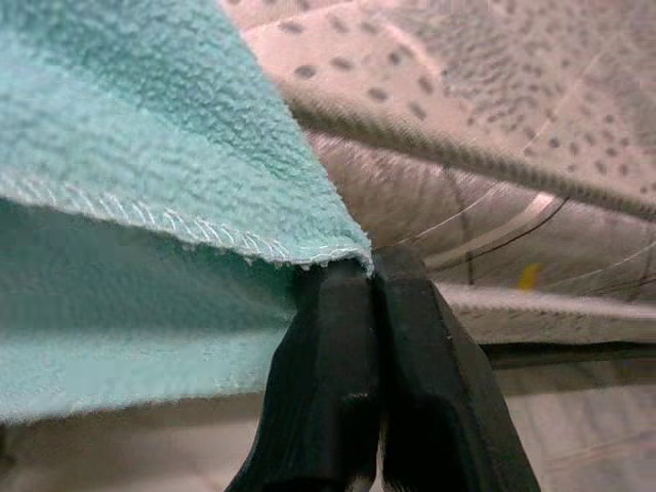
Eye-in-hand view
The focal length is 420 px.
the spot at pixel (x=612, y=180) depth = 222 mm
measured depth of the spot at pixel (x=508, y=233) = 191 mm
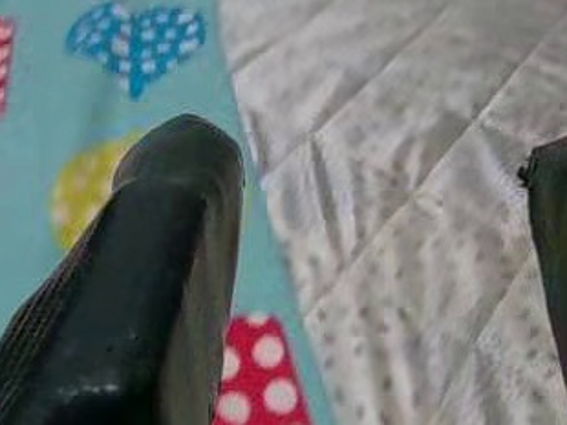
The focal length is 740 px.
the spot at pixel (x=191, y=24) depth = 675 mm
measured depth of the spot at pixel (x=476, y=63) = 662 mm
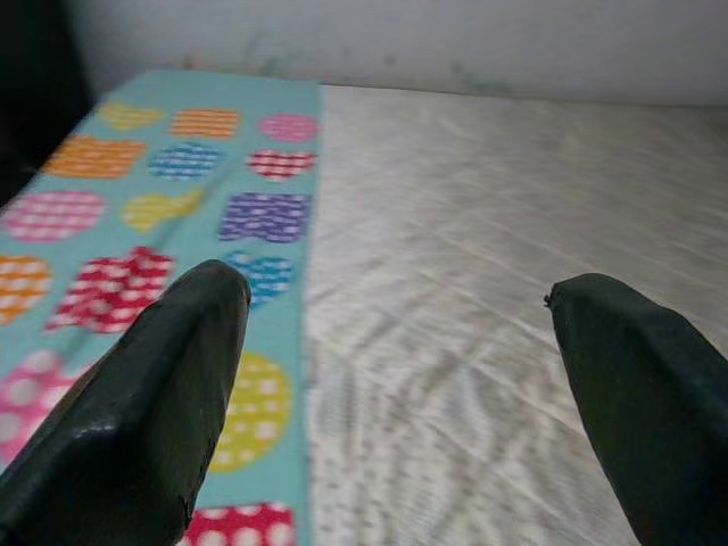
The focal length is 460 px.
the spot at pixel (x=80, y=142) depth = 860 mm
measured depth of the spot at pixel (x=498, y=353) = 564 mm
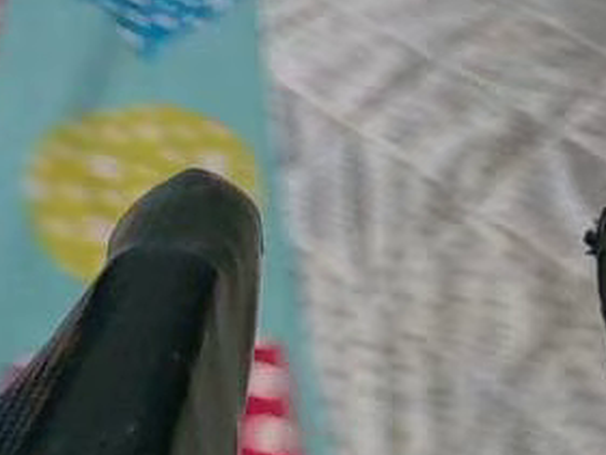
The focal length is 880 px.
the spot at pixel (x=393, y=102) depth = 595 mm
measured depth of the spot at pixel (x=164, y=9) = 625 mm
